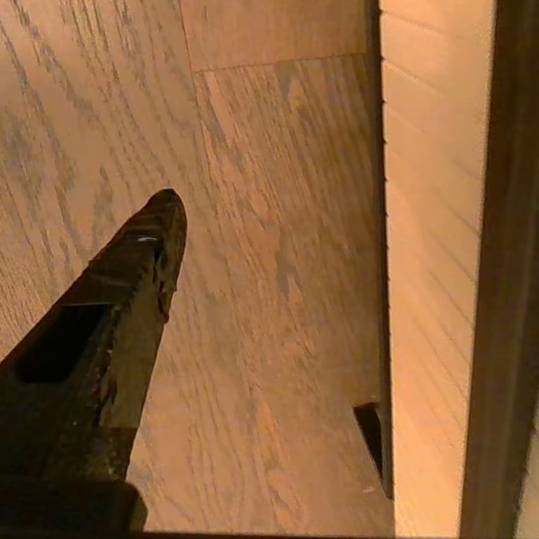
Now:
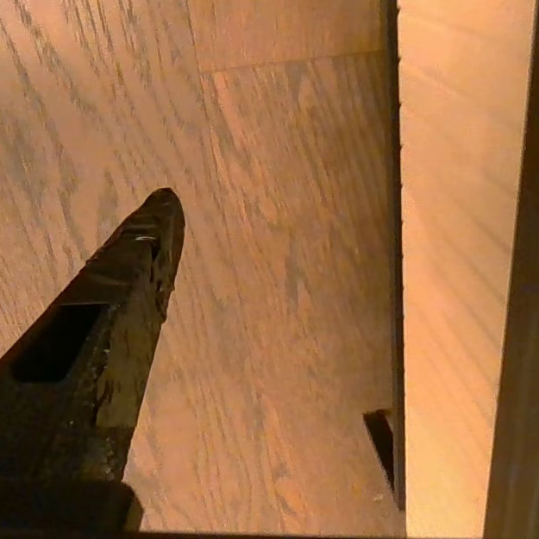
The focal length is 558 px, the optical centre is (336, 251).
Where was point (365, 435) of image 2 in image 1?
[355, 427]
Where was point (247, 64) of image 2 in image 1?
[238, 64]
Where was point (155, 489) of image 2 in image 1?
[149, 481]
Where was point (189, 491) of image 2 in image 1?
[182, 484]
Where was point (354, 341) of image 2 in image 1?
[344, 335]
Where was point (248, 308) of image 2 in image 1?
[240, 302]
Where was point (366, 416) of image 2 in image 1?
[356, 408]
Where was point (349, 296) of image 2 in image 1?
[339, 290]
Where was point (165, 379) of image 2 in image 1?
[158, 372]
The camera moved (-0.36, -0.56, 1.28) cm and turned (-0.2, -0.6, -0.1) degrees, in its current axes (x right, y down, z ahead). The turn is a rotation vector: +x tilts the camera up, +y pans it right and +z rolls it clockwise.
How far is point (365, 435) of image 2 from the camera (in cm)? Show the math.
Same point in image 1: (355, 427)
Lens distortion: small
With the camera's turn undone = (355, 427) rotated by (0.2, 0.6, 0.1) degrees = (361, 425)
Shift in y = 425 − 435 = -10 px
Pixels from centre = 425 − 251 = 174 px
Depth = (focal length × move down − pixels from centre × move ahead) / shift = (558 × (-0.56) − 174 × 1.28) / (-10) = (-312.48 − 222.72) / (-10) = -535.2 / (-10) = 53.5 cm
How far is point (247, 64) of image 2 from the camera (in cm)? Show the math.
Same point in image 1: (238, 64)
Lens distortion: small
With the camera's turn undone = (238, 64) rotated by (0.2, 0.6, 0.1) degrees = (244, 62)
Shift in x = 244 − 247 = -3 px, too small to triangulate
Depth by eye ≈ 35.1 cm
